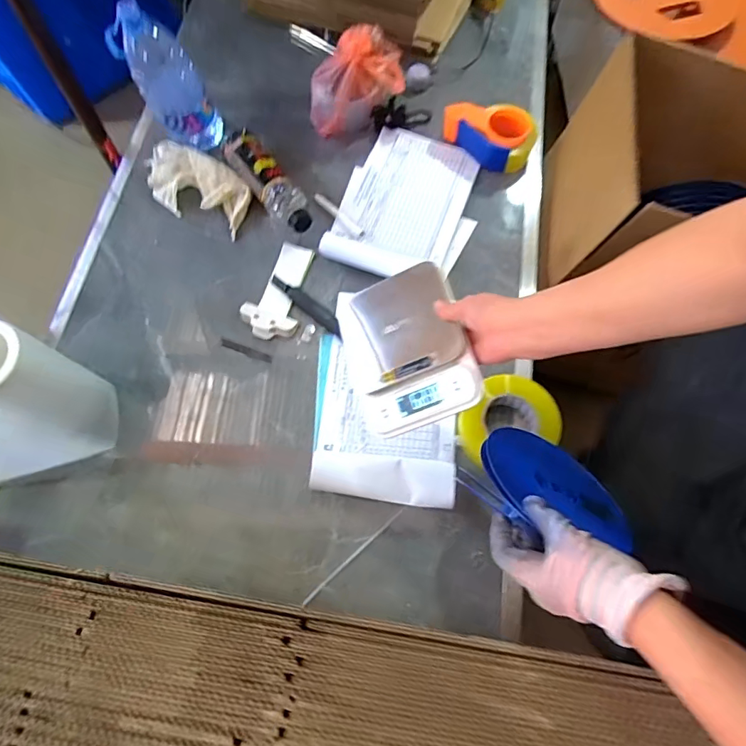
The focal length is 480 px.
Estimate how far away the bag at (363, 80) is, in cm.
87.9
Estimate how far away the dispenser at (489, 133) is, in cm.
88.6
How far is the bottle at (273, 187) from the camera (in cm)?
84.7
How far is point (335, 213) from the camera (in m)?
0.848
